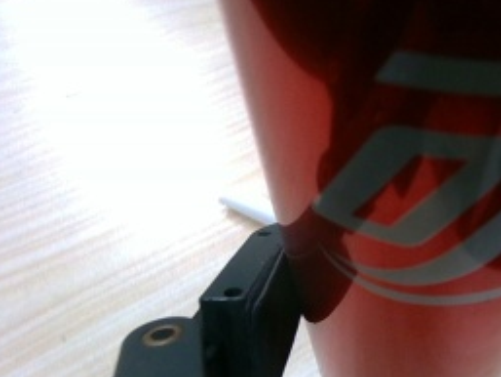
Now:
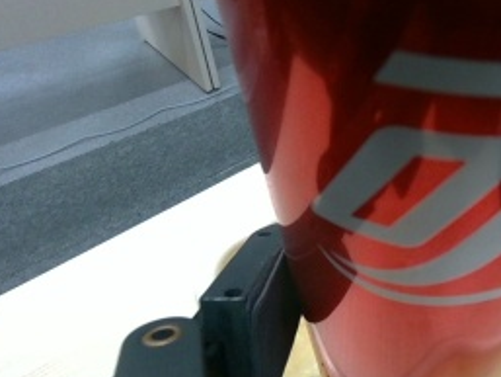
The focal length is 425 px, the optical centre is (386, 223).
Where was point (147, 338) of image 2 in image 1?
on the gripper
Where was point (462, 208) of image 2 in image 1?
moved
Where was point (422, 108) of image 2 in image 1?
on the gripper
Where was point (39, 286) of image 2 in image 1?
out of view
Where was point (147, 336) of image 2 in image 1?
on the gripper
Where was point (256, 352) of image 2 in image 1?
on the gripper
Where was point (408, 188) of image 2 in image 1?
on the gripper
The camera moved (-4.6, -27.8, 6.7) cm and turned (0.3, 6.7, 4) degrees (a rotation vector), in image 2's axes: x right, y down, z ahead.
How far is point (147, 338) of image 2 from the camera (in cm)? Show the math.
Match in image 1: it moves with the camera, so can't triangulate
Depth by eye ≈ 6.5 cm
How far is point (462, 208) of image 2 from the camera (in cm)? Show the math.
Match in image 1: it moved, so can't triangulate
Depth by eye ≈ 4.8 cm
